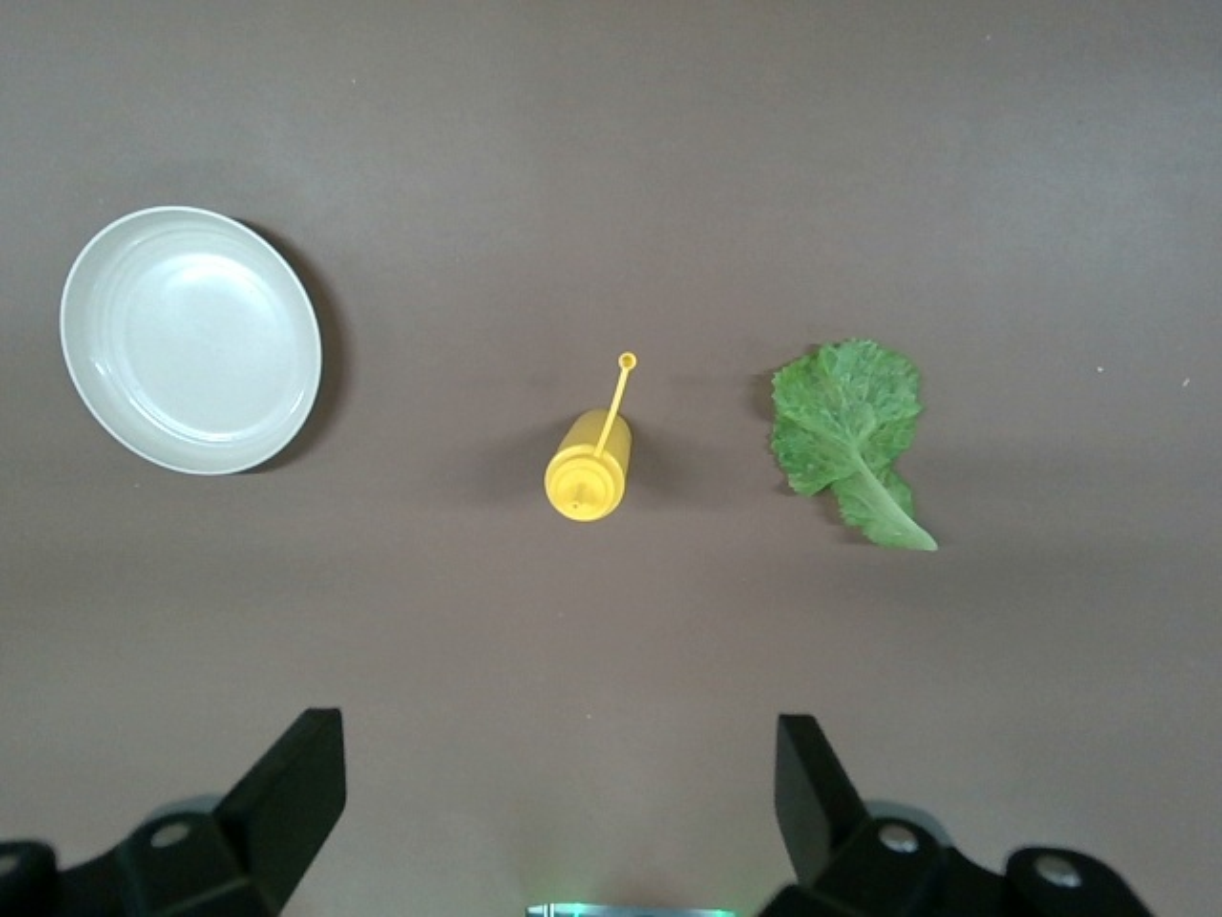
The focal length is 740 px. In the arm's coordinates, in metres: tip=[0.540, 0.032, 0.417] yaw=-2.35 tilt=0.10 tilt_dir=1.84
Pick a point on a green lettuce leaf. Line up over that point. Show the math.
Green lettuce leaf: pixel (846, 400)
Spot straight below the gripper: (616, 468)
Offset right in the image ~ 0.165 m
Offset up in the image ~ 0.027 m
Image right, in the arm's axes = (cos(yaw), sin(yaw)) = (cos(-2.35), sin(-2.35)) = (-0.703, -0.711)
Image up, in the arm's axes = (-sin(yaw), cos(yaw)) = (0.711, -0.703)
Move = offset right * image right + offset up * image up = 0.165 * (-0.703, -0.711) + 0.027 * (0.711, -0.703) = (-0.097, -0.136) m
New position = tip + move = (0.540, 0.032) + (-0.097, -0.136) = (0.443, -0.104) m
Distance to move = sqrt((-0.097)**2 + (-0.136)**2) = 0.167 m
Already lined up (within 0.02 m)? 0.167 >= 0.02, so no
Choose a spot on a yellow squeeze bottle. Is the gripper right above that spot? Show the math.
Yellow squeeze bottle: pixel (587, 469)
Spot straight below the gripper: (616, 468)
Offset right in the image ~ -0.016 m
Offset up in the image ~ 0.002 m
Image right, in the arm's axes = (cos(yaw), sin(yaw)) = (cos(-2.35), sin(-2.35)) = (-0.703, -0.711)
Image up, in the arm's axes = (-sin(yaw), cos(yaw)) = (0.711, -0.703)
Move = offset right * image right + offset up * image up = -0.016 * (-0.703, -0.711) + 0.002 * (0.711, -0.703) = (0.013, 0.010) m
New position = tip + move = (0.540, 0.032) + (0.013, 0.010) = (0.553, 0.042) m
Distance to move = sqrt(0.013**2 + 0.010**2) = 0.016 m
Lined up (within 0.02 m)? 0.016 < 0.02, so yes
